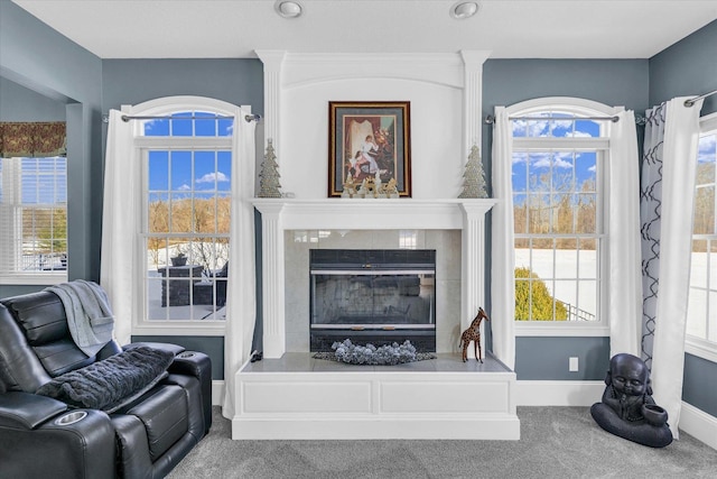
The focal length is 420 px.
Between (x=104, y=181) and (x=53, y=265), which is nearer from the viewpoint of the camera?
(x=104, y=181)

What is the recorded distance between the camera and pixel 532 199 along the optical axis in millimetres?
3555

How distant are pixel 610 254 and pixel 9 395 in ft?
13.3

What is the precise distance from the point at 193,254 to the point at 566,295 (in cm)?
321

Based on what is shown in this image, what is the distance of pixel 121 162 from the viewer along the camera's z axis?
3.32 m

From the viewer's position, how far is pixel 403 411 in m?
2.93

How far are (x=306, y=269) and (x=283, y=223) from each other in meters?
0.43

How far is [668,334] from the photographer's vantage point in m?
2.97

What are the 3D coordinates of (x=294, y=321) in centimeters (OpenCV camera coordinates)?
(-54, 68, 350)

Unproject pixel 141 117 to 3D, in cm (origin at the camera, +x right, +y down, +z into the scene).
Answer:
(-173, -97, 335)

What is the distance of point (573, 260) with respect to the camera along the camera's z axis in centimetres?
356

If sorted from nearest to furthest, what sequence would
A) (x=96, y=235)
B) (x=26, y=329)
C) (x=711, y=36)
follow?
(x=26, y=329) < (x=711, y=36) < (x=96, y=235)

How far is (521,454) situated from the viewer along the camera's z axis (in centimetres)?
268

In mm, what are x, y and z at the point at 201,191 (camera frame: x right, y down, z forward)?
(-1337, -409, 3568)

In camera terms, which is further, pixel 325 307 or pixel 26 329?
pixel 325 307

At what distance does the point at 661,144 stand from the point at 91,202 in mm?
4440

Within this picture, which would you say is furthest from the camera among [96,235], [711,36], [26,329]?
[96,235]

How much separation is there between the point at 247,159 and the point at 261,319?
1.30 metres

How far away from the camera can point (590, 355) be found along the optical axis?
3475 millimetres

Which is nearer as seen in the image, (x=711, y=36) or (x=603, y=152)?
(x=711, y=36)

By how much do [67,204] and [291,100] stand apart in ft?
6.41

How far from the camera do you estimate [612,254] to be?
10.9ft

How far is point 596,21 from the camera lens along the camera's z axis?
2.86 metres
